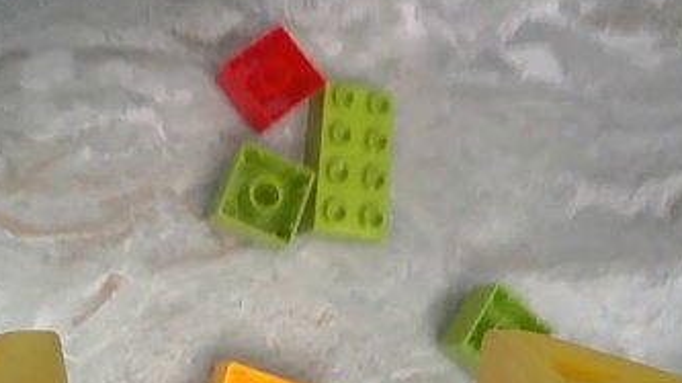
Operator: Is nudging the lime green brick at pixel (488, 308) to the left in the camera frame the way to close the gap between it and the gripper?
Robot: Yes.
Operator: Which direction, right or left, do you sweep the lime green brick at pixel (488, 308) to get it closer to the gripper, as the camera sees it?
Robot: Left.
